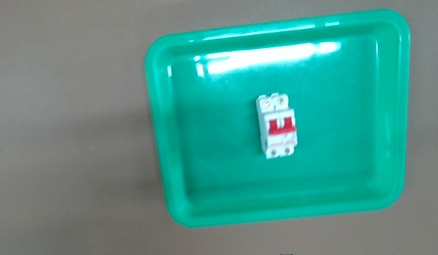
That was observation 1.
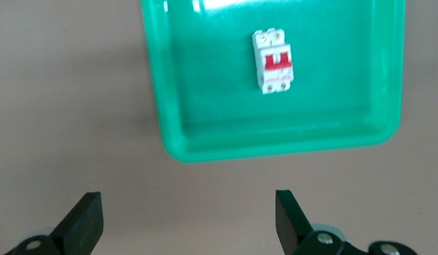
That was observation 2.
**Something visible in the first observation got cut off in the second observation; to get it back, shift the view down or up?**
Up

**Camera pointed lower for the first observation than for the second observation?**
No

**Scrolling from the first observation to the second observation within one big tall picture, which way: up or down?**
Down

